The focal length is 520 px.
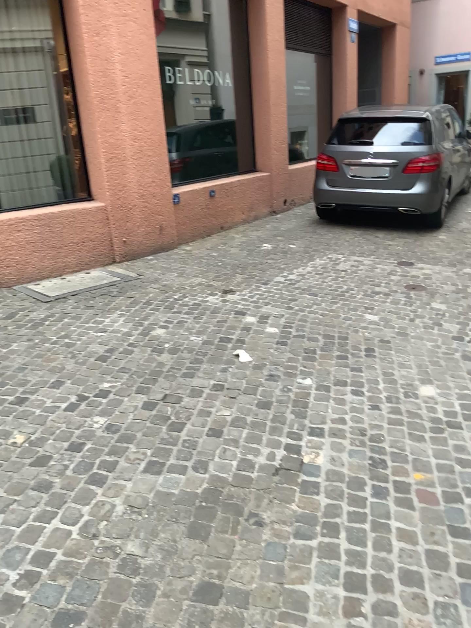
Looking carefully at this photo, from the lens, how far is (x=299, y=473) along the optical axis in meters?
2.37

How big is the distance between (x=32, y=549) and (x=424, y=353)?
2.67 metres

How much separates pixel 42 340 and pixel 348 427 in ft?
7.10

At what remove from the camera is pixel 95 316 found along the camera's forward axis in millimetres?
4059

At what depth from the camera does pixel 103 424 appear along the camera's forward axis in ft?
8.82

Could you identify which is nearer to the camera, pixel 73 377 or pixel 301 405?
pixel 301 405

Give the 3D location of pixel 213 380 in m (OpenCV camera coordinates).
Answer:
(-0.13, 0.44, 3.16)

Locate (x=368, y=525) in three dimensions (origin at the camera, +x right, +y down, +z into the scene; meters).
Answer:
(0.53, 0.87, 2.08)

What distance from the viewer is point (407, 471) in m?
2.40

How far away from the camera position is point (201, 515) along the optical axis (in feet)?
6.92

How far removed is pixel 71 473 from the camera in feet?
7.61

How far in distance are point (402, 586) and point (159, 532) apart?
904 millimetres

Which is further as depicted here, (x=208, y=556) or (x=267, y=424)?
(x=267, y=424)

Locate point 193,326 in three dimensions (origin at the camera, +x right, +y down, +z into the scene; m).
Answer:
(-0.30, 0.14, 3.92)

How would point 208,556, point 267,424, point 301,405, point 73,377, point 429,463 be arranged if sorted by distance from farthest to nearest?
point 73,377 > point 301,405 > point 267,424 > point 429,463 > point 208,556

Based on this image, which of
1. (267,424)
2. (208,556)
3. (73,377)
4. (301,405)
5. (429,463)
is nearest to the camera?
(208,556)

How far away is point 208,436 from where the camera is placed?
8.58ft

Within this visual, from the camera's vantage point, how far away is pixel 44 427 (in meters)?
2.64

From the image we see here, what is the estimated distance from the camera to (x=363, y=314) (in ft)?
13.8

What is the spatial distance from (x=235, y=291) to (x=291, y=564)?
296 centimetres

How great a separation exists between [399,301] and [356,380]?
1500 mm

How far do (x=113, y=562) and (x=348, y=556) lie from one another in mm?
864
